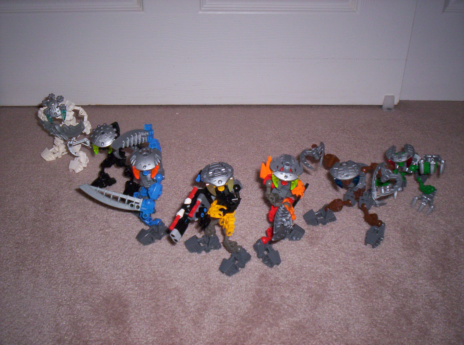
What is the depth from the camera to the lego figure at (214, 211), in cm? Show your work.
Edge pixels: (223, 162), (223, 273)
Physical size across the line of sight ~ 14.4 cm
Apparent size = 273 - 162 = 111 px
Focal length ~ 490 px
Distance = focal length * physical size / apparent size = 490 * 14.4 / 111 = 63.6 cm
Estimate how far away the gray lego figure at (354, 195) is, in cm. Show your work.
Edge pixels: (303, 150), (377, 245)
Physical size across the line of sight ~ 17.1 cm
Apparent size = sqrt((377 - 303)**2 + (245 - 150)**2) = 120 px
Distance = focal length * physical size / apparent size = 490 * 17.1 / 120 = 69.8 cm
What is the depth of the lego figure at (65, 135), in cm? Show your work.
Edge pixels: (69, 101), (69, 170)
Physical size across the line of sight ~ 12.0 cm
Apparent size = 170 - 101 = 69 px
Distance = focal length * physical size / apparent size = 490 * 12.0 / 69 = 85.2 cm
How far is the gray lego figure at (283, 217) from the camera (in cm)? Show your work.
Edge pixels: (286, 153), (277, 264)
Physical size across the line of sight ~ 14.5 cm
Apparent size = sqrt((286 - 277)**2 + (264 - 153)**2) = 111 px
Distance = focal length * physical size / apparent size = 490 * 14.5 / 111 = 64.0 cm
